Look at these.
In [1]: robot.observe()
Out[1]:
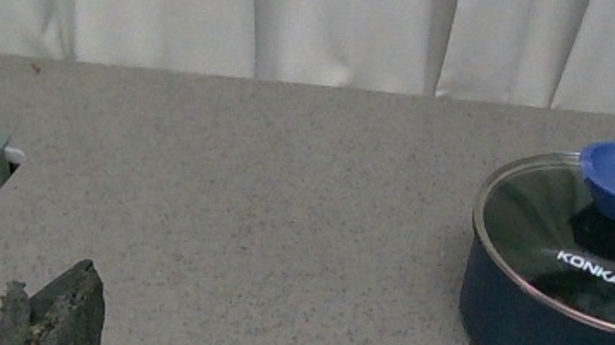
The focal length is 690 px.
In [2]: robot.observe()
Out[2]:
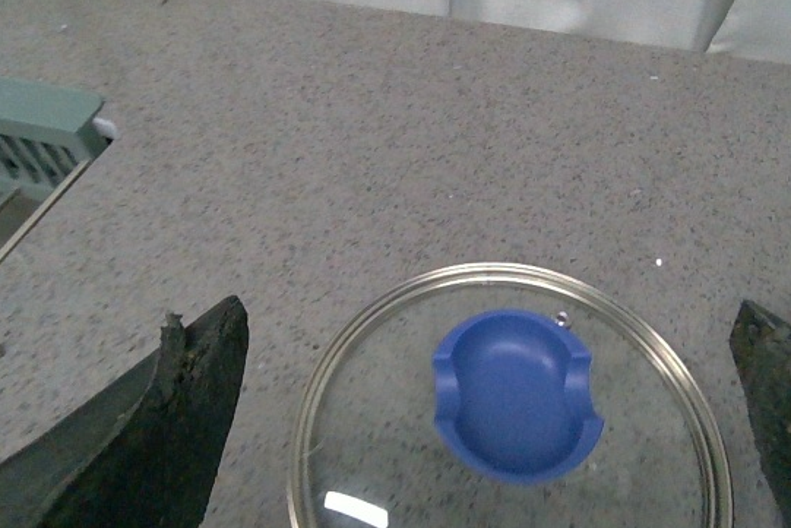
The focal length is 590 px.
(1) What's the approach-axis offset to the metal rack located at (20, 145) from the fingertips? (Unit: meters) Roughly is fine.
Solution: Roughly 0.28 metres.
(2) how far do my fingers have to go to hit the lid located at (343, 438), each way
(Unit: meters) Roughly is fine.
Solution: 0.04 metres left, then 0.13 metres down, then 0.08 metres forward.
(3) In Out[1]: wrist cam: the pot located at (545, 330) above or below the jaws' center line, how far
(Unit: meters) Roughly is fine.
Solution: 0.20 metres down.
